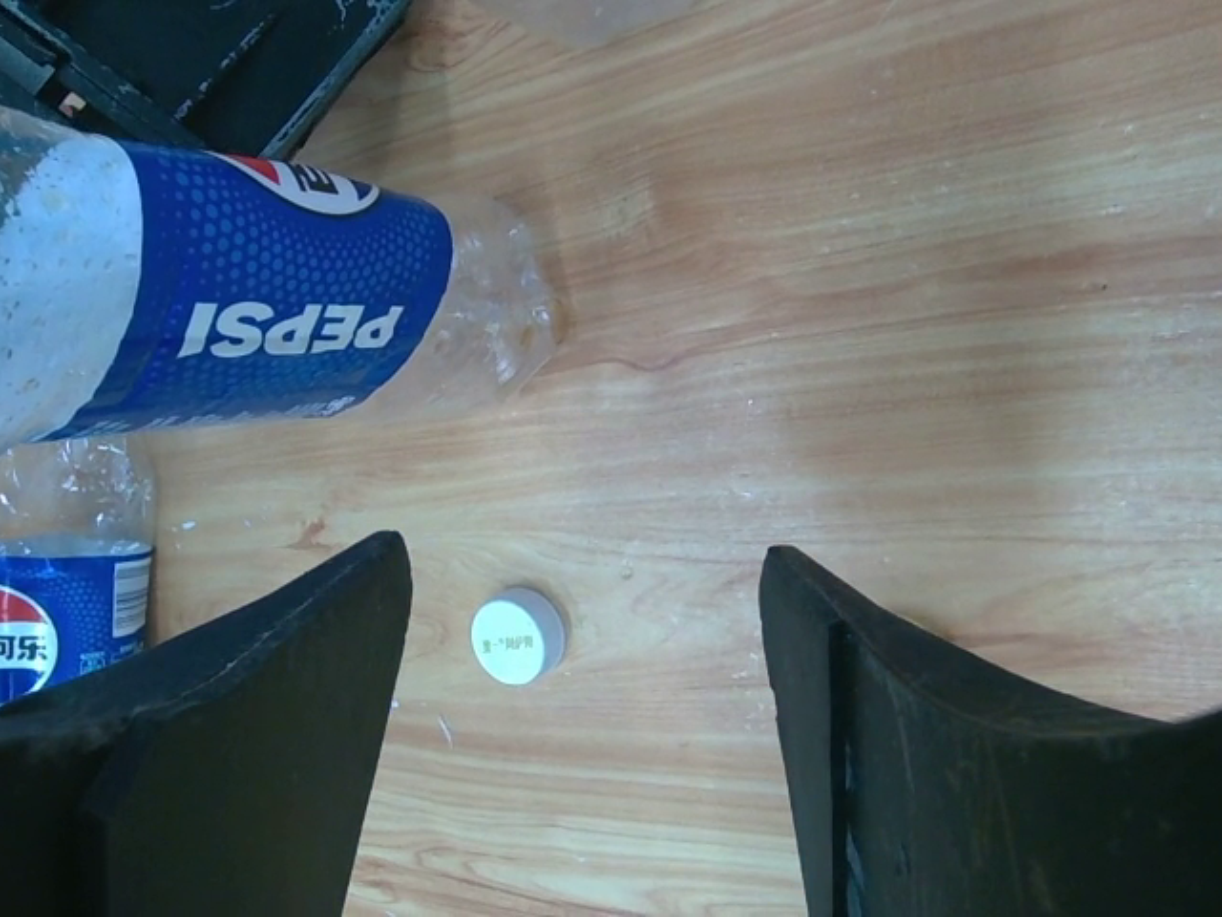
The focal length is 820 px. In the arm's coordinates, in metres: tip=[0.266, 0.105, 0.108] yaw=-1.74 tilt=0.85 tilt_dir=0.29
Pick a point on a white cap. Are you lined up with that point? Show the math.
White cap: at (518, 629)
Spot straight below the gripper: (748, 476)
Gap right in the picture ≈ -0.072 m
Gap up in the picture ≈ -0.053 m
Picture right, in the arm's axes = (cos(yaw), sin(yaw)) = (cos(-1.74), sin(-1.74)) = (-0.168, -0.986)
Picture up, in the arm's axes = (-sin(yaw), cos(yaw)) = (0.986, -0.168)
Move = gap right · picture right + gap up · picture up = -0.072 · (-0.168, -0.986) + (-0.053) · (0.986, -0.168) = (-0.040, 0.080) m
New position = tip + move = (0.266, 0.105) + (-0.040, 0.080) = (0.226, 0.185) m
Length of the move = √((-0.040)² + 0.080²) = 0.089 m
Lined up (within 0.02 m)? 0.089 ≥ 0.02, so no
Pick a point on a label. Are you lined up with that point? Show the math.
Label: at (298, 258)
Spot straight below the gripper: (748, 476)
Gap right in the picture ≈ -0.053 m
Gap up in the picture ≈ 0.054 m
Picture right, in the arm's axes = (cos(yaw), sin(yaw)) = (cos(-1.74), sin(-1.74)) = (-0.168, -0.986)
Picture up, in the arm's axes = (-sin(yaw), cos(yaw)) = (0.986, -0.168)
Move = gap right · picture right + gap up · picture up = -0.053 · (-0.168, -0.986) + 0.054 · (0.986, -0.168) = (0.062, 0.043) m
New position = tip + move = (0.266, 0.105) + (0.062, 0.043) = (0.328, 0.148) m
Length of the move = √(0.062² + 0.043²) = 0.075 m
Lined up (within 0.02 m)? 0.075 ≥ 0.02, so no
